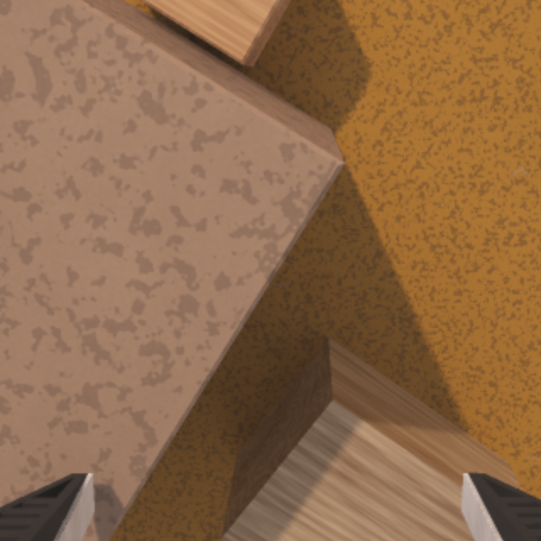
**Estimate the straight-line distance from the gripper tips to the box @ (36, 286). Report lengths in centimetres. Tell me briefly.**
Measured from the fingertips, the box @ (36, 286) is 5.4 cm away.

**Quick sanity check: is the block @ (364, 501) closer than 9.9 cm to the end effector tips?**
Yes.

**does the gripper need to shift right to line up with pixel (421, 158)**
Yes.

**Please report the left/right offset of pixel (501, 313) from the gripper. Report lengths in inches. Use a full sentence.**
With respect to the gripper tips, the lateral displacement of pixel (501, 313) is 2.5 in to the right.

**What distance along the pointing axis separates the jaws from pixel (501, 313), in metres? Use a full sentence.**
To be level with pixel (501, 313), the gripper must still advance 0.088 m.

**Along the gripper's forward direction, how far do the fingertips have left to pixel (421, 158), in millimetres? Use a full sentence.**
Counting only the direction the gripper points, pixel (421, 158) is ahead of the jaw tips by 88 mm.

